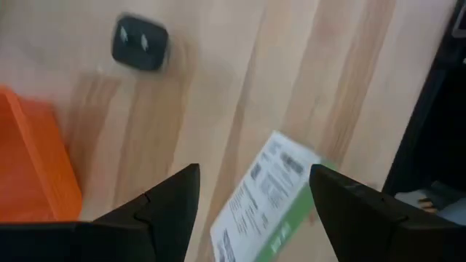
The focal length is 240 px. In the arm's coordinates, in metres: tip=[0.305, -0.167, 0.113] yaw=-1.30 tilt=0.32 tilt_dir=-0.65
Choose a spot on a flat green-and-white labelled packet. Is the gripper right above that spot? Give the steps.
Flat green-and-white labelled packet: at (271, 191)
Spot straight below the gripper: (210, 130)
Gap right in the picture ≈ 0.031 m
Gap up in the picture ≈ -0.034 m
Picture right, in the arm's axes = (cos(yaw), sin(yaw)) = (cos(-1.30), sin(-1.30)) = (0.267, -0.964)
Picture up, in the arm's axes = (-sin(yaw), cos(yaw)) = (0.964, 0.267)
Move = gap right * picture right + gap up * picture up = 0.031 * (0.267, -0.964) + (-0.034) * (0.964, 0.267) = (-0.024, -0.039) m
Goal = tip + move = (0.305, -0.167) + (-0.024, -0.039) = (0.281, -0.206) m
Length of the move = sqrt((-0.024)^2 + (-0.039)^2) = 0.046 m
Lined up (within 0.02 m)? 0.046 >= 0.02, so no
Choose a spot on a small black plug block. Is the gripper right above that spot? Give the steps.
Small black plug block: at (140, 42)
Spot straight below the gripper: (210, 130)
Gap right in the picture ≈ -0.060 m
Gap up in the picture ≈ 0.077 m
Picture right, in the arm's axes = (cos(yaw), sin(yaw)) = (cos(-1.30), sin(-1.30)) = (0.267, -0.964)
Picture up, in the arm's axes = (-sin(yaw), cos(yaw)) = (0.964, 0.267)
Move = gap right * picture right + gap up * picture up = -0.060 * (0.267, -0.964) + 0.077 * (0.964, 0.267) = (0.058, 0.078) m
Goal = tip + move = (0.305, -0.167) + (0.058, 0.078) = (0.363, -0.089) m
Length of the move = sqrt(0.058^2 + 0.078^2) = 0.097 m
Lined up (within 0.02 m)? 0.097 >= 0.02, so no
